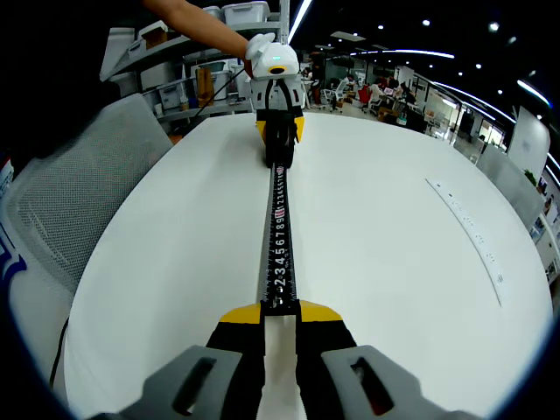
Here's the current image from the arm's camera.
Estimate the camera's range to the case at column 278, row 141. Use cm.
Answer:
26.9 centimetres
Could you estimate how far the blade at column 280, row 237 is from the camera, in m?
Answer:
0.169 metres
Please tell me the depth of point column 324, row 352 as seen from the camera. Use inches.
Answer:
2.3 inches
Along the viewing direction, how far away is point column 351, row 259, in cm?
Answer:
17.1 centimetres
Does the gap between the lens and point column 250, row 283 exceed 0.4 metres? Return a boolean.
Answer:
false
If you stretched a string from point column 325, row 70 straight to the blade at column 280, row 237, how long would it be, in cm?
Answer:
514.3 centimetres
